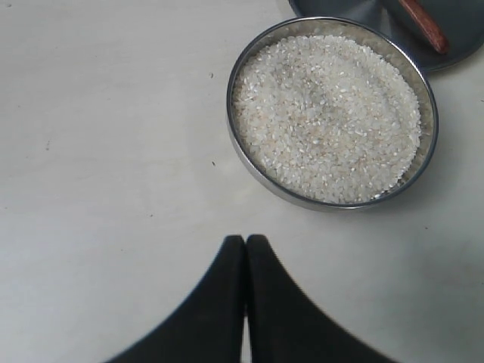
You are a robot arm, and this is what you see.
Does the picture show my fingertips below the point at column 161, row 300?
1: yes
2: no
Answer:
2: no
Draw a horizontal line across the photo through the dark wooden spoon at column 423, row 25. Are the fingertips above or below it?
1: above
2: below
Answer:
2: below
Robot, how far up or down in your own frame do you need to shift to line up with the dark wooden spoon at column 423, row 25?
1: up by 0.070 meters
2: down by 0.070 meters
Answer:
1: up by 0.070 meters
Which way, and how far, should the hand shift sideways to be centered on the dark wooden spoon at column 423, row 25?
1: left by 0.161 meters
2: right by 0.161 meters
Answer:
2: right by 0.161 meters
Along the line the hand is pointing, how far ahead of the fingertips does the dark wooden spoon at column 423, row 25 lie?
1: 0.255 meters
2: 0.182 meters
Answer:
1: 0.255 meters
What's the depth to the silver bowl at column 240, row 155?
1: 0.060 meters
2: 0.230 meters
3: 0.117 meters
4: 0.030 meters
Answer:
2: 0.230 meters
